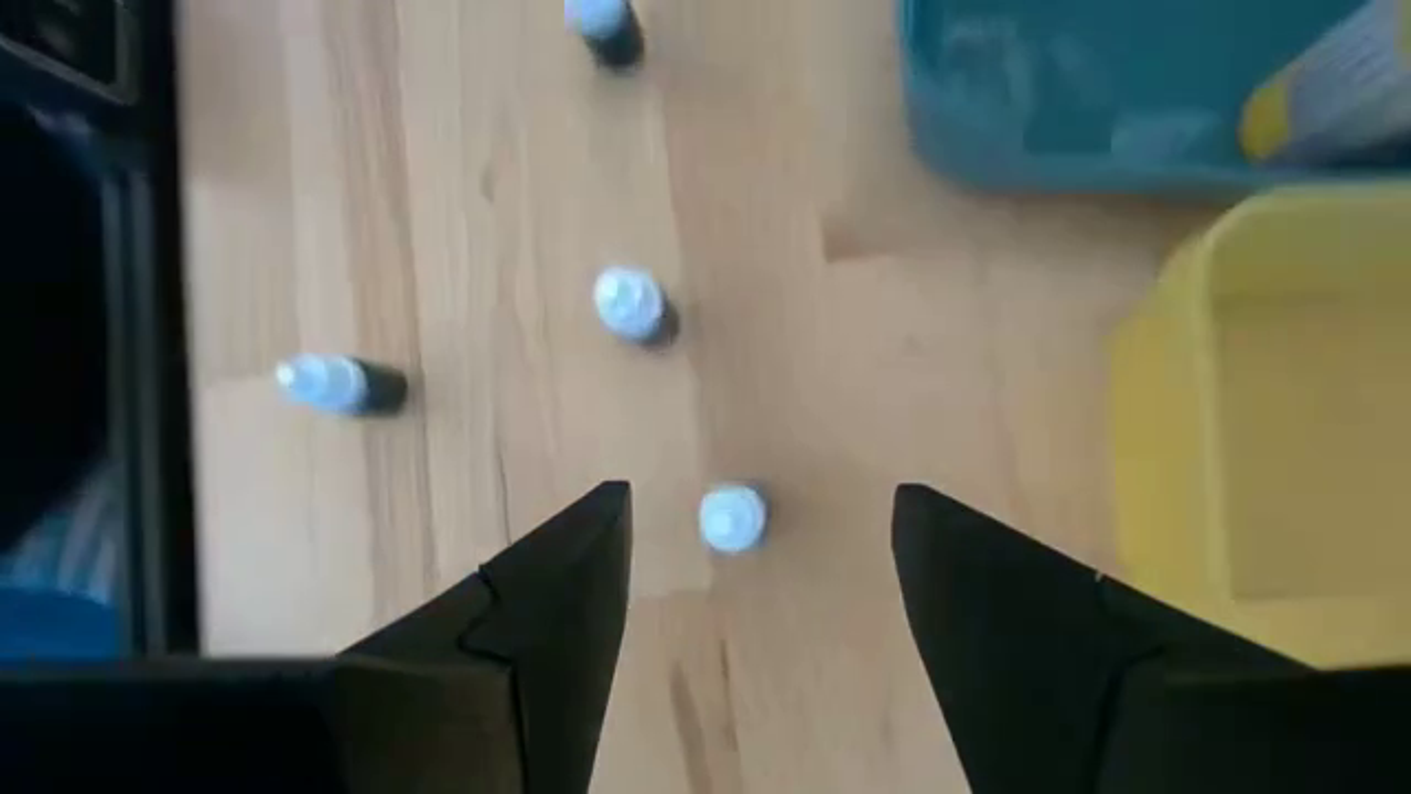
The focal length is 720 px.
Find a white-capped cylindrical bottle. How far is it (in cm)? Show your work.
Pixel: (733, 523)
Endpoints: (697, 519), (768, 519)
Apparent span = 768 − 697 = 71 px
Actual span ≈ 1.9 cm
Distance from the camera = focal length × actual span ÷ apparent span = 720 × 1.9 ÷ 71 = 19.3 cm
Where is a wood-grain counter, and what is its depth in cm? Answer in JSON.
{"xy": [442, 263], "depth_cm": 24.9}
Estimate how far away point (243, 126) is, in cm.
26.8
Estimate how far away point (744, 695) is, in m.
0.220
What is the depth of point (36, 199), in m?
0.275
